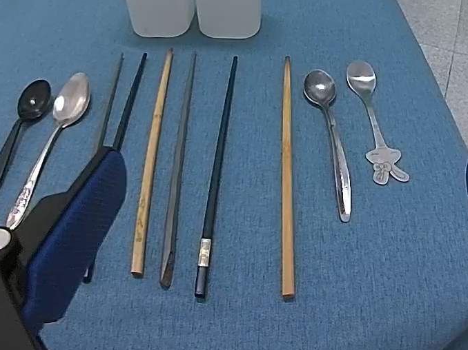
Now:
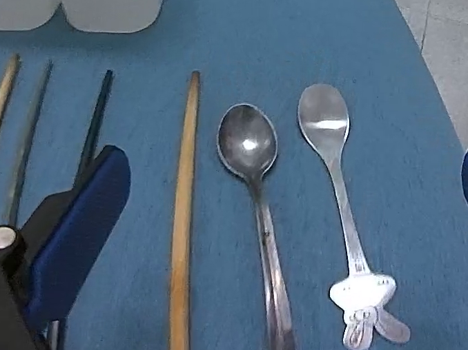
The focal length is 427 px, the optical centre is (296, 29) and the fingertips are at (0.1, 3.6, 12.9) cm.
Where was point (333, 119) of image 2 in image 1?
[366, 76]
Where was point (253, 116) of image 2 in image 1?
[322, 75]
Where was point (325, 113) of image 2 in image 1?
[361, 73]
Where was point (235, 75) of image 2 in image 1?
[309, 59]
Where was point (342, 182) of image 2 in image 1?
[371, 107]
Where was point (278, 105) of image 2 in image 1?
[335, 73]
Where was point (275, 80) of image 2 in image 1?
[332, 62]
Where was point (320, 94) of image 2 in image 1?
[358, 65]
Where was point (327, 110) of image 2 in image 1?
[362, 72]
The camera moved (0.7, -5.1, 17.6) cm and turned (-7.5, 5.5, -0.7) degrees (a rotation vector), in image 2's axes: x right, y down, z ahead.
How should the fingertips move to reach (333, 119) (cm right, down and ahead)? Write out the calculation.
Match in image 1: (366, 76)
Lens distortion: small
Corrected for the turn = (366, 76) rotated by (7.5, -5.5, 0.7) degrees = (324, 20)
Disparity in y = 20 - 119 = -99 px
Pixels from centre = 20 - 29 = -9 px
Depth = (focal length × move down - pixels from centre × move ahead) / disparity = (427 × (-5.1) - (-9) × 17.6) / (-99) = (-2177.7 - (-158.4)) / (-99) = -2019.3 / (-99) = 20.4 cm
Right of the camera = (x - centre x) × depth / focal length = (333 - 296) × 20.4 / 427 = 1.8 cm
Down from the camera = (y - centre y) × depth / focal length = (119 - 29) × 20.4 / 427 = 4.3 cm
From the fingertips = (right, down, depth) - fingertips = (1.8, 4.3, 20.4) - (0.1, 3.6, 12.9) = (1.7, 0.7, 7.5) cm
Would the fingertips close on that exact spot? no
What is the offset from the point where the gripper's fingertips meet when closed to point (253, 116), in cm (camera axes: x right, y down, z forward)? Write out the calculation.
Match in image 1: (322, 75)
Lens distortion: small
Corrected for the turn = (322, 75) rotated by (7.5, -5.5, 0.7) degrees = (281, 19)
Disparity in y = 19 - 116 = -97 px
Pixels from centre = 19 - 29 = -10 px
Depth = (focal length × move down - pixels from centre × move ahead) / disparity = (427 × (-5.1) - (-10) × 17.6) / (-97) = (-2177.7 - (-176)) / (-97) = -2001.7 / (-97) = 20.6 cm
Right of the camera = (x - centre x) × depth / focal length = (253 - 296) × 20.6 / 427 = -2.1 cm
Down from the camera = (y - centre y) × depth / focal length = (116 - 29) × 20.6 / 427 = 4.2 cm
From the fingertips = (right, down, depth) - fingertips = (-2.1, 4.2, 20.6) - (0.1, 3.6, 12.9) = (-2.2, 0.6, 7.7) cm
Would the fingertips close on that exact spot? no
